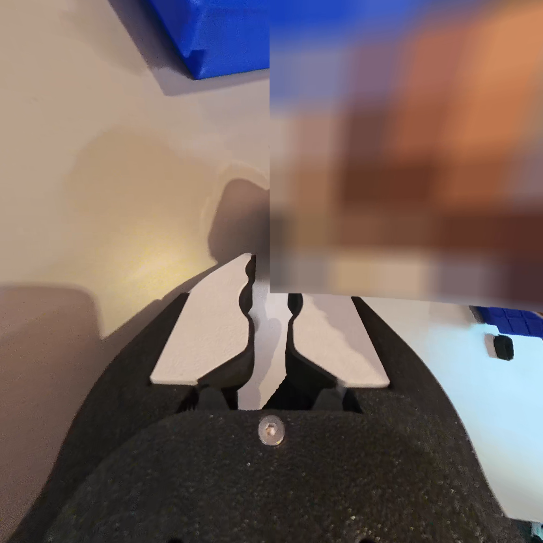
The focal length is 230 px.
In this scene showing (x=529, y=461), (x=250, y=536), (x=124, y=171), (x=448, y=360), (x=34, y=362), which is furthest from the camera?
(x=529, y=461)

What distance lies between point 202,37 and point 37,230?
0.12 meters

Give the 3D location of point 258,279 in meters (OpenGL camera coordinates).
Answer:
(-0.009, -0.006, -0.162)

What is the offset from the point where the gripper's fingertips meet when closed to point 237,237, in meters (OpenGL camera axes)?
(-0.022, 0.015, -0.012)

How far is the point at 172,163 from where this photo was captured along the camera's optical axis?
138mm

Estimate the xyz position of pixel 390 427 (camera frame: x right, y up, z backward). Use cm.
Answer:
(2.8, -3.7, -5.4)

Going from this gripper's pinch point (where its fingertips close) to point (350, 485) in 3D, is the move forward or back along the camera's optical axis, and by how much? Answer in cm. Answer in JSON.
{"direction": "back", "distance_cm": 10.2}

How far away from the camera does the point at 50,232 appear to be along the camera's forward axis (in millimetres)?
105

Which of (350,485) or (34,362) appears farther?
(34,362)

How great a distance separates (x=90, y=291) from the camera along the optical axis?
11.1 centimetres

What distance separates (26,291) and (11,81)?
0.314 feet

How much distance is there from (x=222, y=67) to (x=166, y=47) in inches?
1.37

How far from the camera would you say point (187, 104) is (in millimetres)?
147

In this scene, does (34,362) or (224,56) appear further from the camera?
(224,56)

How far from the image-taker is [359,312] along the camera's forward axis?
8.7 centimetres

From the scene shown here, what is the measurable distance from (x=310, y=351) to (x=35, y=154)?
14.9 centimetres

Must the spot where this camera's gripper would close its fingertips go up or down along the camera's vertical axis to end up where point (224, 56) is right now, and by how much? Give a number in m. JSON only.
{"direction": "up", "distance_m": 0.124}

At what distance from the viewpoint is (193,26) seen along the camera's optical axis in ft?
0.35

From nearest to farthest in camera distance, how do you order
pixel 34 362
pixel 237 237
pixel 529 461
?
pixel 34 362
pixel 237 237
pixel 529 461

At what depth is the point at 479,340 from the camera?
56.7 centimetres

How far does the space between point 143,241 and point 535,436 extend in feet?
3.94

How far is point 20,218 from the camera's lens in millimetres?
100

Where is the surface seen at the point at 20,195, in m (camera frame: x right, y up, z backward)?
(-0.111, 0.034, -0.101)

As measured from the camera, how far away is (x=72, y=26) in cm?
11.8

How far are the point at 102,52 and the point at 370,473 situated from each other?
0.21 meters

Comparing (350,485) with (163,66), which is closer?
(350,485)

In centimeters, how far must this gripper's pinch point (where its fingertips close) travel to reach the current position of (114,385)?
10.1
